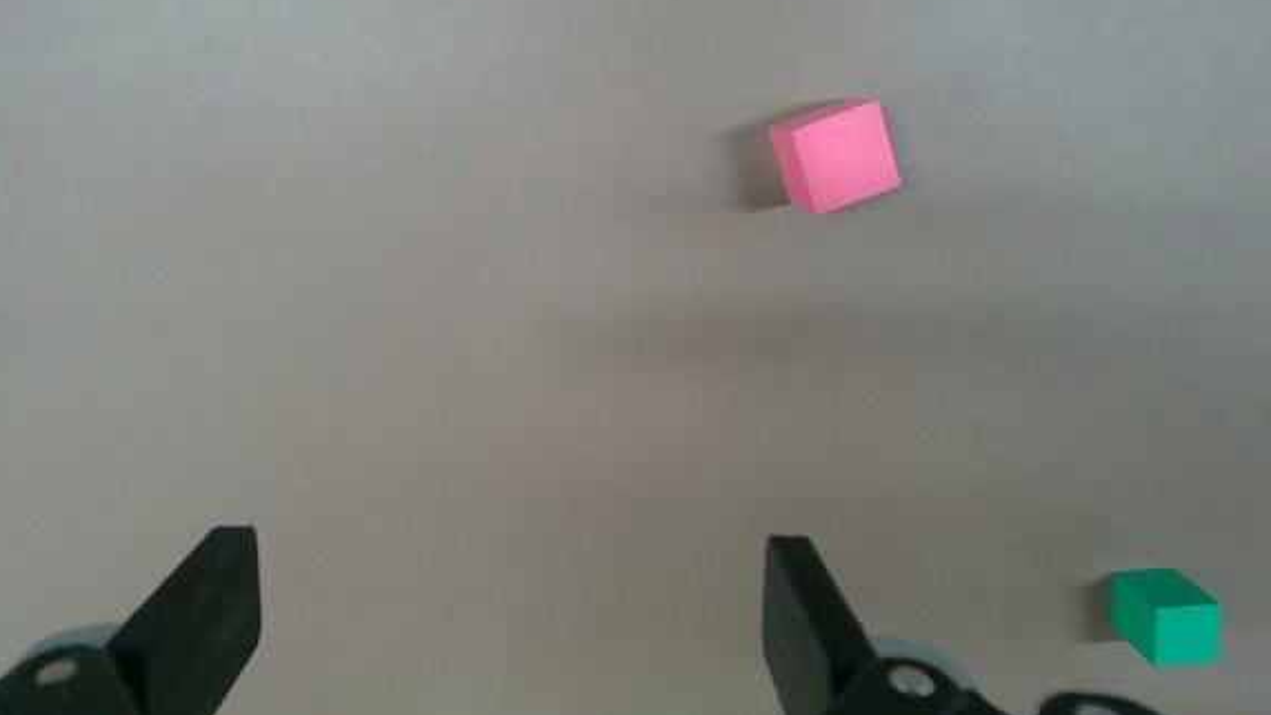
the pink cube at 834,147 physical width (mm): 69
